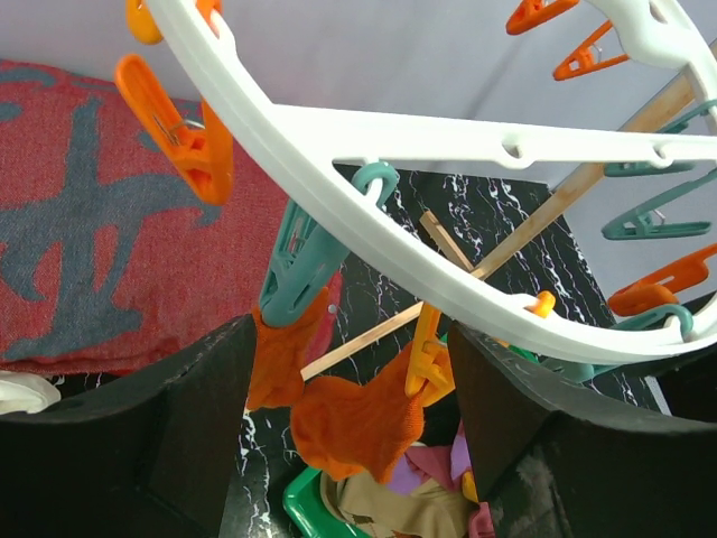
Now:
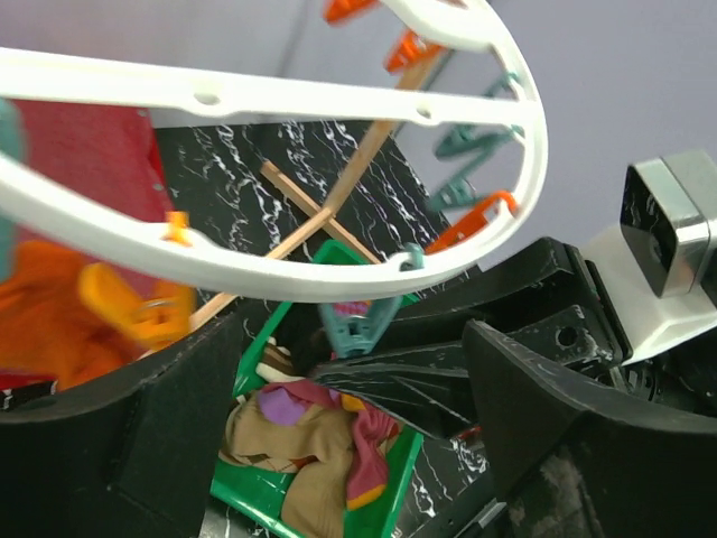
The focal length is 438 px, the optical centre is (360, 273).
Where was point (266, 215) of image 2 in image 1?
hidden
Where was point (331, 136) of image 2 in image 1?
[494, 194]
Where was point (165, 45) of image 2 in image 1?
[361, 91]
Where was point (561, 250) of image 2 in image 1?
moved
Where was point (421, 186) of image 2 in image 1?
[583, 262]
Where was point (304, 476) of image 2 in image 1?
out of view
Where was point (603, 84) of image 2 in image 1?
out of view
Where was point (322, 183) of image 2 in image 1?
[477, 241]
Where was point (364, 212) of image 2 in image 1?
[517, 279]
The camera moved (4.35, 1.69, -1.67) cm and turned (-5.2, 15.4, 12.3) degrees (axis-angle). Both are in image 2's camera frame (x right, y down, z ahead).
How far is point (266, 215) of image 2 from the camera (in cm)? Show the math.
Same point in image 1: hidden, so can't triangulate
Depth by eye ≈ 70.7 cm
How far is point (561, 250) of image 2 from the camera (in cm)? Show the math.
Same point in image 1: it moved, so can't triangulate
Depth by eye ≈ 19.2 cm
